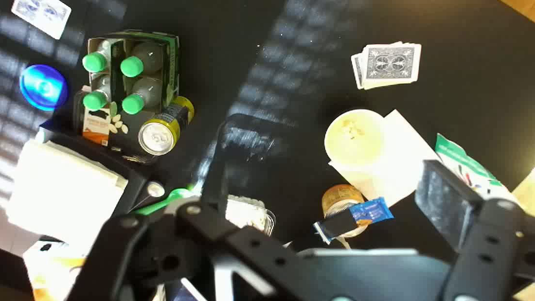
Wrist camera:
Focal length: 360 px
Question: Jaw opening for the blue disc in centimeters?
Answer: 9.3 cm

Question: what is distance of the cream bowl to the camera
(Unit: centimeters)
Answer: 67.1 cm

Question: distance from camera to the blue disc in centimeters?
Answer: 67.7 cm

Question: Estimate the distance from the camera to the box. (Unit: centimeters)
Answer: 60.9 cm

